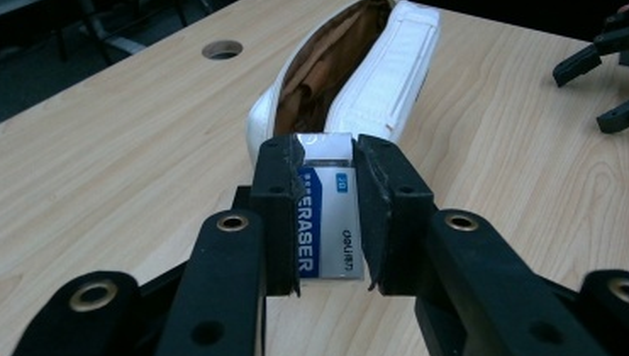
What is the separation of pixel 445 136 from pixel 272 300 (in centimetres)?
21.0

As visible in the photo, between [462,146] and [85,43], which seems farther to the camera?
[85,43]

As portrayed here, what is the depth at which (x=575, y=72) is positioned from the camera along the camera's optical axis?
1.205ft

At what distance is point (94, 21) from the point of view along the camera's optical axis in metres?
1.733

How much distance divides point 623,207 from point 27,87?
1979 millimetres

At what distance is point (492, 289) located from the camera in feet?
0.195

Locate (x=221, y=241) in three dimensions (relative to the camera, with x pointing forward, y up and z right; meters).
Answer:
(0.070, -0.012, -0.018)

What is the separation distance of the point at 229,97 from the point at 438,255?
1.098 feet

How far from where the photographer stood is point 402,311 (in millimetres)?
223

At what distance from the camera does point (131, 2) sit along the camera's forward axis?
1949mm

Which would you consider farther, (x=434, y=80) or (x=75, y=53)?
(x=75, y=53)

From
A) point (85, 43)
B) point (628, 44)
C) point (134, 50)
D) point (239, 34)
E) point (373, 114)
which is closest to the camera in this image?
point (373, 114)

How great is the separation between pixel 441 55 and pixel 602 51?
149 millimetres

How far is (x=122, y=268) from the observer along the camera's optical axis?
0.238 m

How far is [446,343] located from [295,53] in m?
0.184

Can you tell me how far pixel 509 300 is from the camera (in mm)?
57

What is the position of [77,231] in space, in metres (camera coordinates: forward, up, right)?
(0.259, -0.039, -0.173)

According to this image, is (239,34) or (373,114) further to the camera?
(239,34)

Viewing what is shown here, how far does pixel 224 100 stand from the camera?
36.9 cm

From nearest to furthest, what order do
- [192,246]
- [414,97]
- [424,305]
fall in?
[424,305] → [414,97] → [192,246]

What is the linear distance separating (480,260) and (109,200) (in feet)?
0.934

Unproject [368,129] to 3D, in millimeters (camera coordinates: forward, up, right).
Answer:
(188, 25, 27)

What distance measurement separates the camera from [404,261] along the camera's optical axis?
3.38 inches
